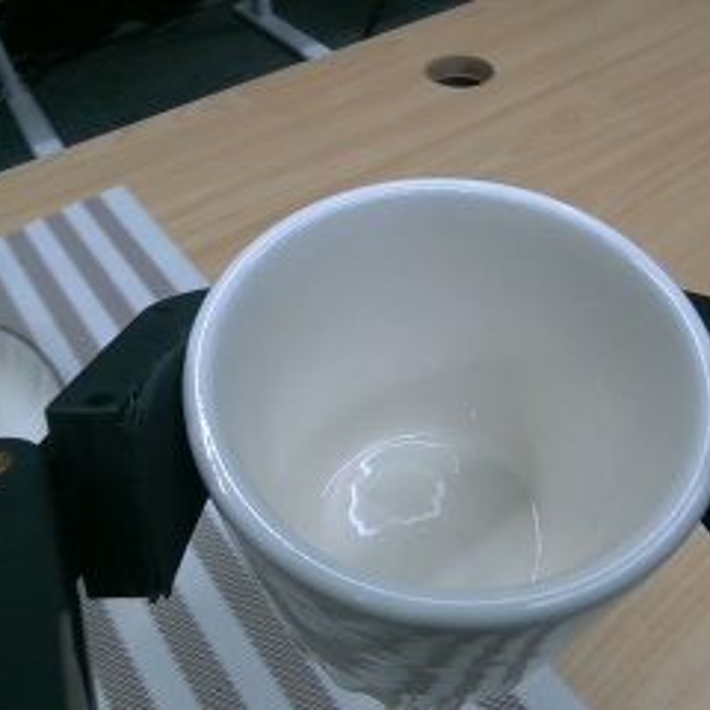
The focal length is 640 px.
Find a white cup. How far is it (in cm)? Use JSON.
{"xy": [454, 406], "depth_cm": 12.6}
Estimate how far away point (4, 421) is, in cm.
26.2
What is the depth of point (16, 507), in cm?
6.4
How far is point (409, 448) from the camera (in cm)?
12.9
